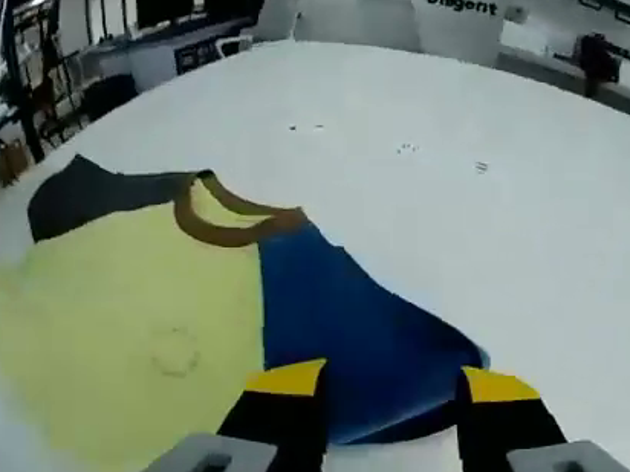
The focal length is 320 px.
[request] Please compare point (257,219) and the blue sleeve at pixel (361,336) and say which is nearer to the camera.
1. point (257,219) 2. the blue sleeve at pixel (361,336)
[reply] 2.
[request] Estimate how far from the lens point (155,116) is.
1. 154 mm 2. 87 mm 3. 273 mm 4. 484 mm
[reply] 4.
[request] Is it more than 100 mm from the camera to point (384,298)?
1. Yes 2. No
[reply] 1.
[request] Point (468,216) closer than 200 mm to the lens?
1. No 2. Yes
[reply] 1.
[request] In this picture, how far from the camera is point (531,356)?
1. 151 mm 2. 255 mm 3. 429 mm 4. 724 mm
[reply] 1.
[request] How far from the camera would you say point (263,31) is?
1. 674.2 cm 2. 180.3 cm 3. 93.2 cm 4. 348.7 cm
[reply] 2.
